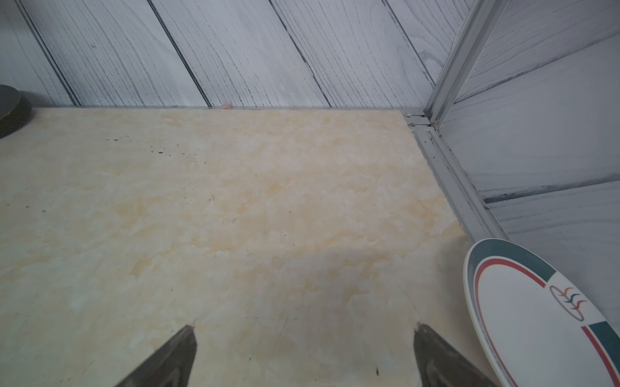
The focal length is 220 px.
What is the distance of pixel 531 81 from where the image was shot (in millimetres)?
274

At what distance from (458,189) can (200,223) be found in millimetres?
333

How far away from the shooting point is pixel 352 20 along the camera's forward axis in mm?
343

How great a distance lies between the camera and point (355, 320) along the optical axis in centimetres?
19.2

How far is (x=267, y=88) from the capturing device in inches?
15.20

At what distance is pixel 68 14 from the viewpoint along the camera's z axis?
11.97 inches

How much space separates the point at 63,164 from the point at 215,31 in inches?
10.71

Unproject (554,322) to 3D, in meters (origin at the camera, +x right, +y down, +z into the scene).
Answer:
(0.227, 0.102, 0.197)

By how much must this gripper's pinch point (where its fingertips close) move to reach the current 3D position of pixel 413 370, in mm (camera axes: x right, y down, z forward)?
(85, 75, 78)

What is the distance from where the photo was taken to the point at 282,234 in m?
0.237

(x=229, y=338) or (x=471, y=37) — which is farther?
(x=471, y=37)

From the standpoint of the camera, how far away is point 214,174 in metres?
0.286

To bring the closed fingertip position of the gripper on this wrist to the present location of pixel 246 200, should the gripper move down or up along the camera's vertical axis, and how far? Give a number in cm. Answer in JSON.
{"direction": "up", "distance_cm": 5.2}

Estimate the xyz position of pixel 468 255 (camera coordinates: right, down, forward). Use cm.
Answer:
(16.0, 4.9, 21.3)

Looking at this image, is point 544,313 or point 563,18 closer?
point 544,313

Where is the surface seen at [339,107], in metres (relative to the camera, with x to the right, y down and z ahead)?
(0.061, -0.163, 0.405)

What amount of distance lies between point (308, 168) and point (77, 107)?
1.387ft

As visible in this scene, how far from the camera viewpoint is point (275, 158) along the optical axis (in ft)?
1.000

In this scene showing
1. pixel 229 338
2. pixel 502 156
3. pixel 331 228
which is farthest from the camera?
pixel 502 156

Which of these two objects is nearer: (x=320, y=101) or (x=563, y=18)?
(x=563, y=18)

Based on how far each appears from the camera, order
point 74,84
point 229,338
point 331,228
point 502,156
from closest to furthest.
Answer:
point 229,338
point 331,228
point 502,156
point 74,84

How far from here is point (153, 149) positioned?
309 mm

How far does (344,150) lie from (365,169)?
0.042m

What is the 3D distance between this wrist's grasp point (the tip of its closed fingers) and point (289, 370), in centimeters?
10.2

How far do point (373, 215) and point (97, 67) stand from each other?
0.477m

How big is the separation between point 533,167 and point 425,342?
310 mm

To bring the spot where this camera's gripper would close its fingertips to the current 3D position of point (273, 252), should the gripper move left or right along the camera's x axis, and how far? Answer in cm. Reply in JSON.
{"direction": "left", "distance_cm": 3.4}
